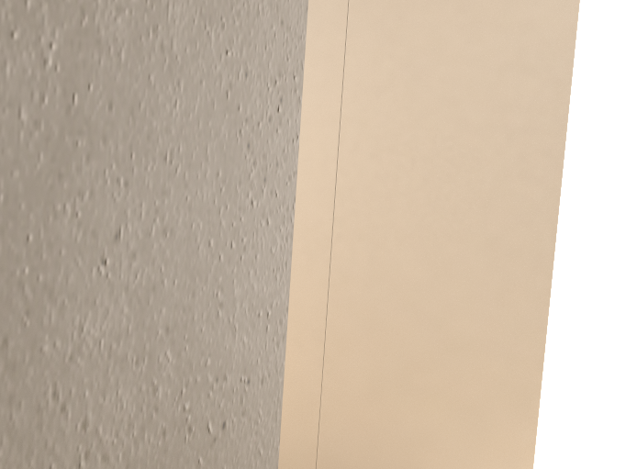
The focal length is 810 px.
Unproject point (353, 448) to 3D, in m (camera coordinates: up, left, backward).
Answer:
(-0.81, -0.15, -3.16)

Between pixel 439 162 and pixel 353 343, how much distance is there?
76cm

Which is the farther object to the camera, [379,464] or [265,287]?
[379,464]

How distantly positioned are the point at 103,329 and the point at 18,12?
14cm

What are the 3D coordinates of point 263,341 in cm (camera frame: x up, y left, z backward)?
(-6, 3, -49)

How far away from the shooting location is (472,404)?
2.95 metres

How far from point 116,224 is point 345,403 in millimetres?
2889

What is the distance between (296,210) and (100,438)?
2.79 m

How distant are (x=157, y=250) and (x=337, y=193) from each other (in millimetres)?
2695

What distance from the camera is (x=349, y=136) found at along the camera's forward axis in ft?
9.88

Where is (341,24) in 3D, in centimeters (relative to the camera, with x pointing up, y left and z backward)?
(77, -11, -297)

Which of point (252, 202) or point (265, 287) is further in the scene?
point (265, 287)

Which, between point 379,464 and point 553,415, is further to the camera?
point 553,415

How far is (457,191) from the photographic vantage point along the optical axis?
2.88 meters

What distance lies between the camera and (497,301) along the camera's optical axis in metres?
2.87

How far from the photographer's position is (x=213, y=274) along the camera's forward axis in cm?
42

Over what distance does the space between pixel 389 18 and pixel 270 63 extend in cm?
256

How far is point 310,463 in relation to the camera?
3239 millimetres

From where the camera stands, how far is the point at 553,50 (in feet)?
8.85

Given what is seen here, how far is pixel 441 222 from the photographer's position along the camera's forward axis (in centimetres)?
292

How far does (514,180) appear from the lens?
280 centimetres

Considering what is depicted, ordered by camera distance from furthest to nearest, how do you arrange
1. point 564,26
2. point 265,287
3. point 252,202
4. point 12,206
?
point 564,26 → point 265,287 → point 252,202 → point 12,206

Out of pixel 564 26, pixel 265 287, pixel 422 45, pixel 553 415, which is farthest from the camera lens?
pixel 553 415
